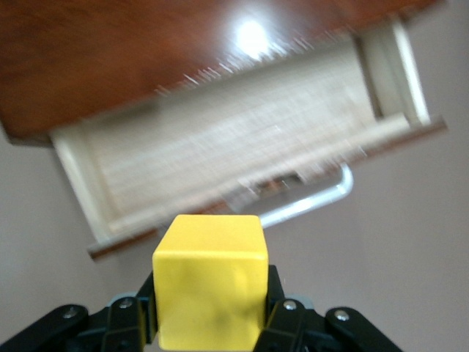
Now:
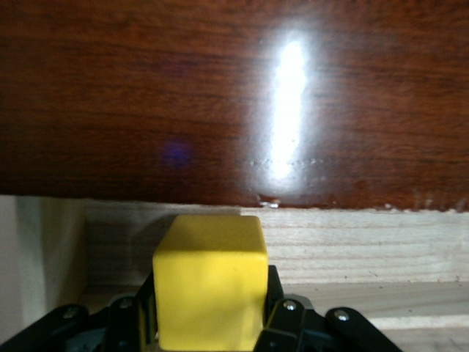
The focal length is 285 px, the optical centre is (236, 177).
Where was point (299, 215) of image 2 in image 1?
[227, 124]
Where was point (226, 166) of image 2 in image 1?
[131, 82]
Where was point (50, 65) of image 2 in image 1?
[45, 72]
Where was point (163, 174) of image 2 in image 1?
[106, 97]
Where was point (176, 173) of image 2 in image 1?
[111, 94]
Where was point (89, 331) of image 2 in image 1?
on the gripper
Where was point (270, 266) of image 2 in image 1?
on the gripper
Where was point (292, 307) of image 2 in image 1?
on the gripper
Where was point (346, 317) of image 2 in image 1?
on the gripper
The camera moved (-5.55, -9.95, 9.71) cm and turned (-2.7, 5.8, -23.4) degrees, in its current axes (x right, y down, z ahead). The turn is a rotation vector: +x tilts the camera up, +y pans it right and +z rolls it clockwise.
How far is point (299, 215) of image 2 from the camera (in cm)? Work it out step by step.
Match in image 1: (227, 124)
Lens distortion: small
Without the rotation = (227, 124) rotated by (2.7, -5.8, 23.4) degrees = (223, 105)
Disparity in y = 105 - 215 = -110 px
Pixels from centre = 105 - 177 = -72 px
Depth = (focal length × move down - pixels from centre × move ahead) / disparity = (285 × (-9.95) - (-72) × 9.71) / (-110) = (-2835.75 - (-699.12)) / (-110) = -2136.63 / (-110) = 19.4 cm
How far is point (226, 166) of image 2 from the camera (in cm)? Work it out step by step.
Match in image 1: (131, 82)
Lens distortion: small
Without the rotation = (131, 82) rotated by (2.7, -5.8, 23.4) degrees = (148, 21)
Disparity in y = 21 - 166 = -145 px
Pixels from centre = 21 - 177 = -156 px
Depth = (focal length × move down - pixels from centre × move ahead) / disparity = (285 × (-9.95) - (-156) × 9.71) / (-145) = (-2835.75 - (-1514.76)) / (-145) = -1320.99 / (-145) = 9.1 cm
